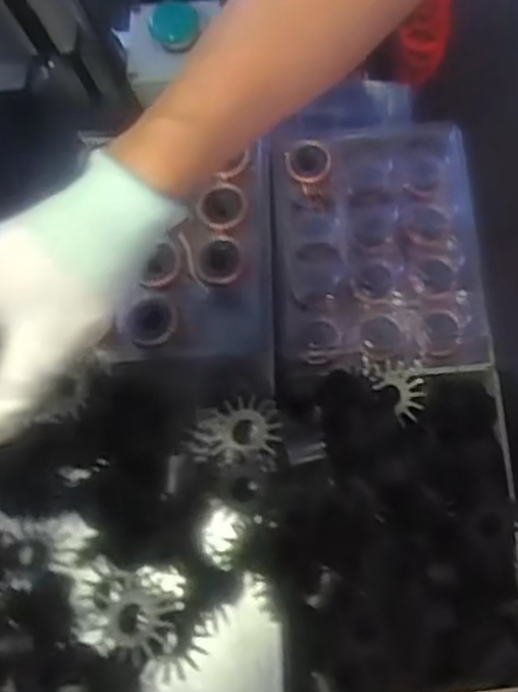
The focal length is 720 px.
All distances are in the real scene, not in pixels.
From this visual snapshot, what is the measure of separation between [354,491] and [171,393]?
0.143 metres

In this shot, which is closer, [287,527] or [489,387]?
[287,527]

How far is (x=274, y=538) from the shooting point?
0.487m

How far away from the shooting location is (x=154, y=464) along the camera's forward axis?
0.517 m

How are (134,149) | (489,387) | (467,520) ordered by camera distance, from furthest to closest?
(489,387)
(467,520)
(134,149)

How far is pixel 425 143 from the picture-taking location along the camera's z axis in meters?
0.563

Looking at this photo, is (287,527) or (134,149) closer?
(134,149)

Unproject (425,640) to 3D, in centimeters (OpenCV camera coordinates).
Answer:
(10.8, 18.4, 47.3)

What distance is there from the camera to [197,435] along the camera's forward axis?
0.522m

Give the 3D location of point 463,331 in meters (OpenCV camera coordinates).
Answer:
(0.151, -0.011, 0.518)

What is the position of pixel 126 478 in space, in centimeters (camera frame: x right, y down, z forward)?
(-8.3, 8.4, 51.5)

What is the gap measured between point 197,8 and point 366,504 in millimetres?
389

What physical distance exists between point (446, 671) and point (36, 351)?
12.93 inches

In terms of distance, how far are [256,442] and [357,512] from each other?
3.14 inches

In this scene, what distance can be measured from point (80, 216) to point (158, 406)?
217mm

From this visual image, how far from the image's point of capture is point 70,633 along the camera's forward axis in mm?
500

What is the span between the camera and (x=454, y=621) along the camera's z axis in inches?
18.72

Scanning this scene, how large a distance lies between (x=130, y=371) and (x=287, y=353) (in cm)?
11.3

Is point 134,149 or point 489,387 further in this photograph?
point 489,387

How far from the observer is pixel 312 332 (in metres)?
0.555

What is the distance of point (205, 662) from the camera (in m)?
0.483

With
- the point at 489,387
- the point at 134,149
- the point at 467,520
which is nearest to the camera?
the point at 134,149

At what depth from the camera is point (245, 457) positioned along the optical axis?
0.485 meters
